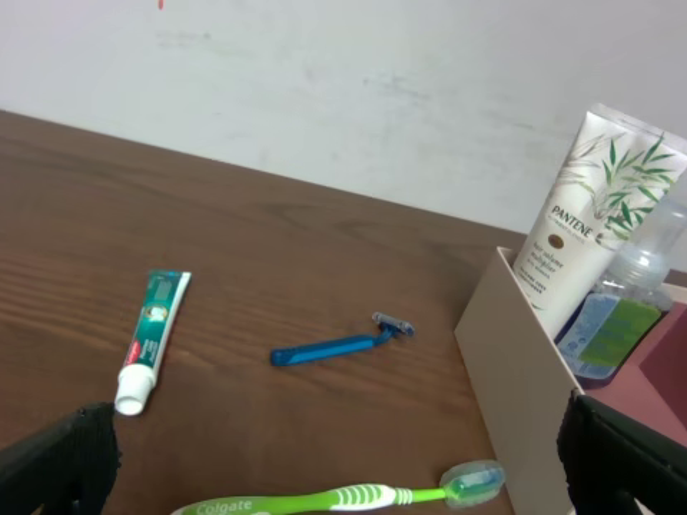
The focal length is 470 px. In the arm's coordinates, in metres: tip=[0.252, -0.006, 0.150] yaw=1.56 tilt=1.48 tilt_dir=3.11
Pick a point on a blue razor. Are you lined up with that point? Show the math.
Blue razor: pixel (318, 351)
Where the gripper would land, going straight down: below the picture
Error right in the picture: about 0.033 m
Error up in the picture: about 0.192 m
Picture right, in the arm's axes = (cos(yaw), sin(yaw)) = (cos(1.56), sin(1.56)) = (0.011, 1.000)
Picture up, in the arm's axes = (-sin(yaw), cos(yaw)) = (-1.000, 0.011)
Move = error right * picture right + error up * picture up = 0.033 * (0.011, 1.000) + 0.192 * (-1.000, 0.011) = (-0.192, 0.035) m
Goal = tip + move = (0.252, -0.006) + (-0.192, 0.035) = (0.060, 0.029) m
Distance to move = sqrt((-0.192)^2 + 0.035^2) = 0.195 m
Lined up (within 0.02 m)? 0.195 >= 0.02, so no
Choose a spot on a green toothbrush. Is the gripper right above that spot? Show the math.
Green toothbrush: pixel (474, 479)
Where the gripper would land, going straight down: below the picture
Error right in the picture: about 0.126 m
Error up in the picture: about 0.098 m
Picture right, in the arm's axes = (cos(yaw), sin(yaw)) = (cos(1.56), sin(1.56)) = (0.011, 1.000)
Picture up, in the arm's axes = (-sin(yaw), cos(yaw)) = (-1.000, 0.011)
Move = error right * picture right + error up * picture up = 0.126 * (0.011, 1.000) + 0.098 * (-1.000, 0.011) = (-0.097, 0.127) m
Goal = tip + move = (0.252, -0.006) + (-0.097, 0.127) = (0.155, 0.121) m
Distance to move = sqrt((-0.097)^2 + 0.127^2) = 0.160 m
Lined up (within 0.02 m)? 0.160 >= 0.02, so no
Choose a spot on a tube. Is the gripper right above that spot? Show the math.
Tube: pixel (627, 162)
Where the gripper would land, going straight down: below the picture
Error right in the picture: about 0.176 m
Error up in the picture: about 0.204 m
Picture right, in the arm's axes = (cos(yaw), sin(yaw)) = (cos(1.56), sin(1.56)) = (0.011, 1.000)
Picture up, in the arm's axes = (-sin(yaw), cos(yaw)) = (-1.000, 0.011)
Move = error right * picture right + error up * picture up = 0.176 * (0.011, 1.000) + 0.204 * (-1.000, 0.011) = (-0.202, 0.178) m
Goal = tip + move = (0.252, -0.006) + (-0.202, 0.178) = (0.050, 0.172) m
Distance to move = sqrt((-0.202)^2 + 0.178^2) = 0.269 m
Lined up (within 0.02 m)? 0.269 >= 0.02, so no
